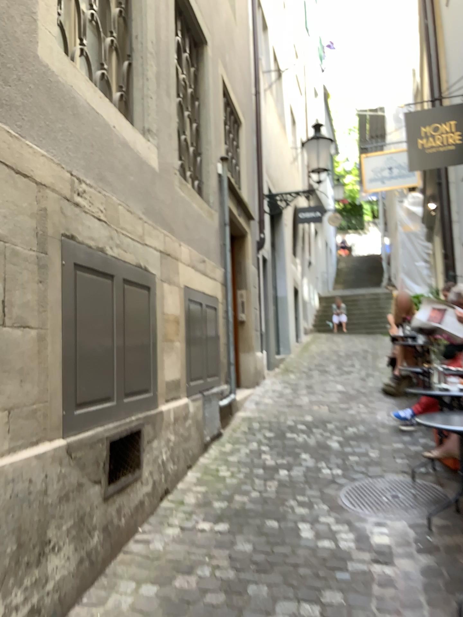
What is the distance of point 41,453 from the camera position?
2.00 m

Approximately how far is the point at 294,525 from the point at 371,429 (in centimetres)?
223

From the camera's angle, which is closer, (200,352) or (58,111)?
(58,111)

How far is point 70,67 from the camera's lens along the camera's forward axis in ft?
8.15

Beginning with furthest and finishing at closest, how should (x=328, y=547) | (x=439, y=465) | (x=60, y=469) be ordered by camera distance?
(x=439, y=465), (x=328, y=547), (x=60, y=469)

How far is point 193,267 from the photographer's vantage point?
4355mm

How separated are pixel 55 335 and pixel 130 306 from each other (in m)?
0.81

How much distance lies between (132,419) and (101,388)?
0.39 metres

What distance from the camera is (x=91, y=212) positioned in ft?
8.48

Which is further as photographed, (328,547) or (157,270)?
(157,270)

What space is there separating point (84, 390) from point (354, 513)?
1767 millimetres

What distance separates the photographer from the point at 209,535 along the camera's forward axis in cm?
281

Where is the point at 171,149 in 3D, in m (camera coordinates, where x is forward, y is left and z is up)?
(3.98, 0.47, 1.20)

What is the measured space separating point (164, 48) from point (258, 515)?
3.38 metres

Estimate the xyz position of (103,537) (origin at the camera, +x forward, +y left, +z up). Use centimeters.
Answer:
(247, 61, -110)

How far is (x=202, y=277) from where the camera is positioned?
15.3 ft

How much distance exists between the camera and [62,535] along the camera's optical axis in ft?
6.95

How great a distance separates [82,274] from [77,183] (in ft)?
1.43

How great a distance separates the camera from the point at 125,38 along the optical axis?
3.56 metres

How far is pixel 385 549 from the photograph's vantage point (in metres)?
2.62

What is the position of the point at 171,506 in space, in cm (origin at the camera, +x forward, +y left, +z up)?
(319, 38, -122)

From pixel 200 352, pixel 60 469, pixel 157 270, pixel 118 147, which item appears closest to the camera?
pixel 60 469

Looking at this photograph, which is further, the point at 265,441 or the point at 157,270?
the point at 265,441
